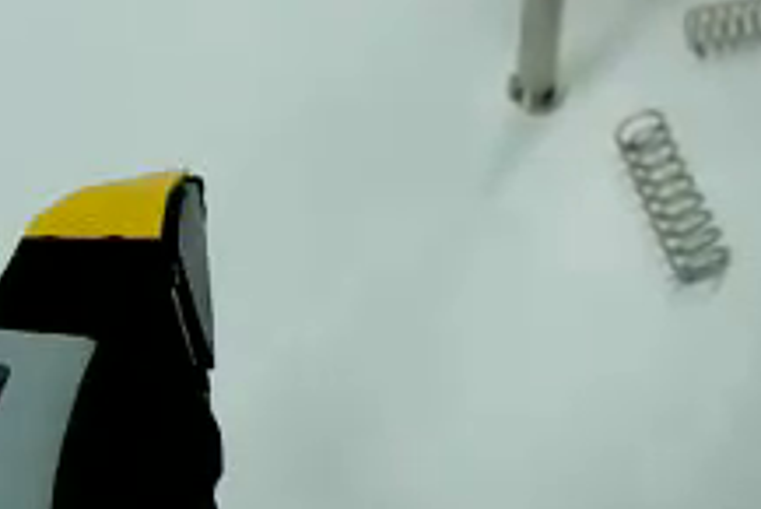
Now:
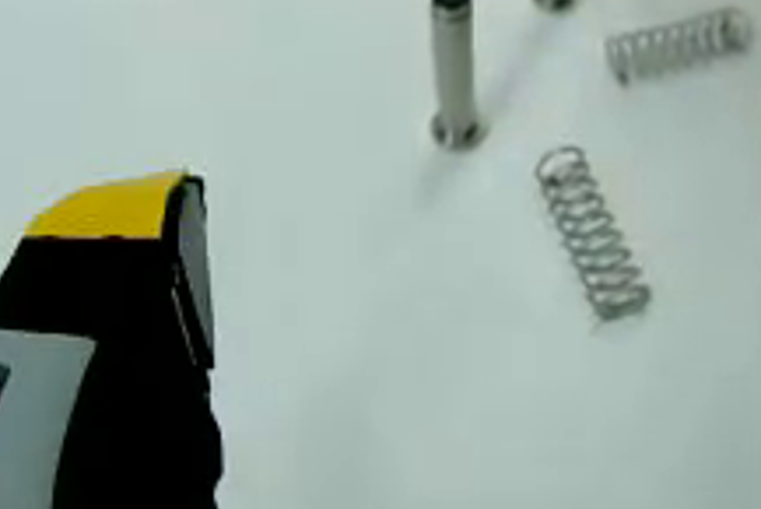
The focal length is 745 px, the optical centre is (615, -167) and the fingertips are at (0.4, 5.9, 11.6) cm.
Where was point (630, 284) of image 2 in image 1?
[711, 247]
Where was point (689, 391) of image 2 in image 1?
out of view
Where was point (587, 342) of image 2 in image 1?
[659, 310]
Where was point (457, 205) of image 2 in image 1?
[528, 172]
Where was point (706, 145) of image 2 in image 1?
out of view
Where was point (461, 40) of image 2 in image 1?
out of view
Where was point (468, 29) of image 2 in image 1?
out of view
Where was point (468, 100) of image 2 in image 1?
[551, 59]
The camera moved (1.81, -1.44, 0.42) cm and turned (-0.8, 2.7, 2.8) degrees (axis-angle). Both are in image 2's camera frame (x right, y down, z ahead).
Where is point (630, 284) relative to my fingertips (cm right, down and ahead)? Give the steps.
In image 1: (711, 247)
Lens distortion: too large to triangulate
Estimated depth ~ 18.1 cm
Right of the camera ~ 0.4 cm
Down from the camera ~ 12.6 cm
From the fingertips = (right, down, depth) - fingertips = (0.4, 12.6, 18.1) - (0.4, 5.9, 11.6) = (0.0, 6.7, 6.5) cm
Is that point where the fingertips would close? no
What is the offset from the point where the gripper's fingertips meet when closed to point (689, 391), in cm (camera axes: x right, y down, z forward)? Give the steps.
In image 1: out of view, so can't triangulate
Estimated depth ~ 15.3 cm
Right of the camera ~ 1.9 cm
Down from the camera ~ 14.5 cm
From the fingertips = (right, down, depth) - fingertips = (1.9, 14.5, 15.3) - (0.4, 5.9, 11.6) = (1.5, 8.6, 3.7) cm
Is that point where the fingertips would close? no
